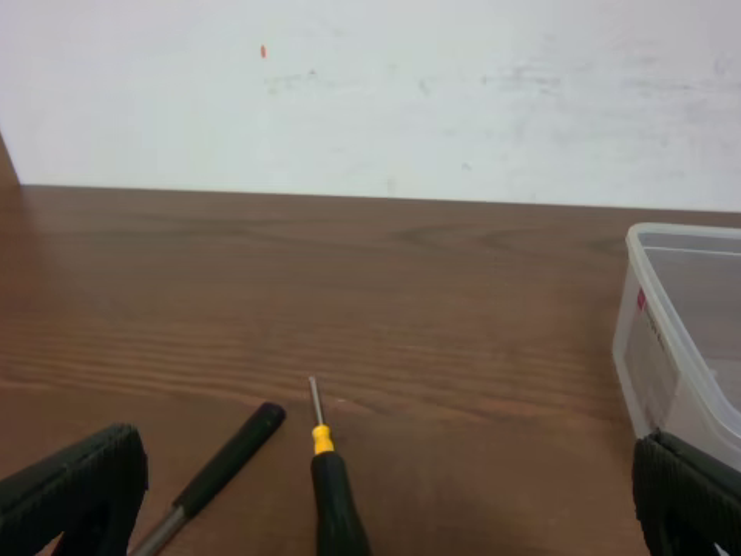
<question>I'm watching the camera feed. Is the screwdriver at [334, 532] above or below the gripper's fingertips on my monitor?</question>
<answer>below</answer>
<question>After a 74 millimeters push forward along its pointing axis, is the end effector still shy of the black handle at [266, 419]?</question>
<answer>yes</answer>
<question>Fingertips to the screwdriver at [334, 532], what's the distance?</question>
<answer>~17.4 centimeters</answer>
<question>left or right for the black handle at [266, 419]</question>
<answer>left</answer>
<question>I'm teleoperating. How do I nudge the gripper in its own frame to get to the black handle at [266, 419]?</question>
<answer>left by 7.6 centimeters, down by 14.0 centimeters, forward by 16.7 centimeters</answer>
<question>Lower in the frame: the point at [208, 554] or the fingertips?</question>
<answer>the point at [208, 554]</answer>
